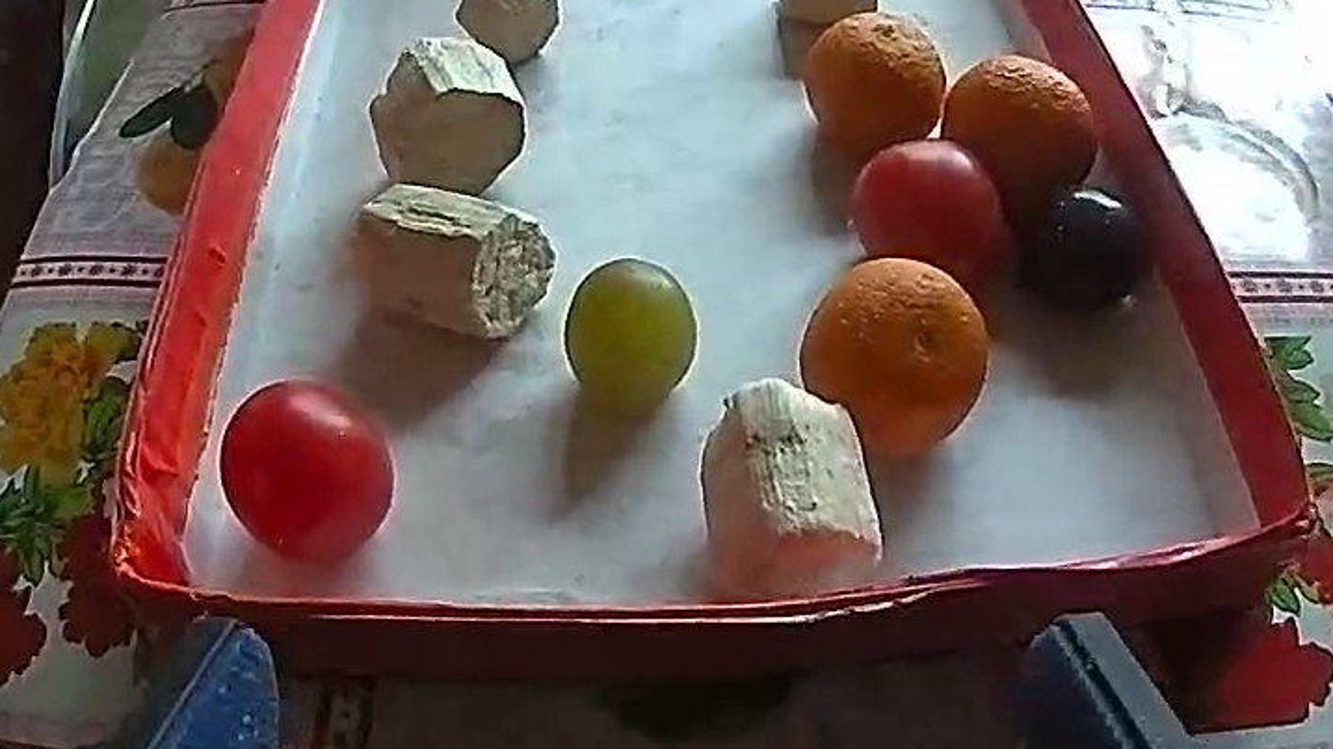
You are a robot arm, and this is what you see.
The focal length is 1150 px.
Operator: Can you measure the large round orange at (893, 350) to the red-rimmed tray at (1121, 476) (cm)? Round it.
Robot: Just about 6 centimeters.
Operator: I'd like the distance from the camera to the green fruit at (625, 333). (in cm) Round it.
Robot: It's about 21 centimeters away.
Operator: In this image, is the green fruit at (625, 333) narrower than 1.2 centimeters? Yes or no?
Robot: No
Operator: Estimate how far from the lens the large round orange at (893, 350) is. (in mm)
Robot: I'd estimate 196 millimeters.
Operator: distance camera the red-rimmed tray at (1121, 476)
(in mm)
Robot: Looks like 208 millimeters.
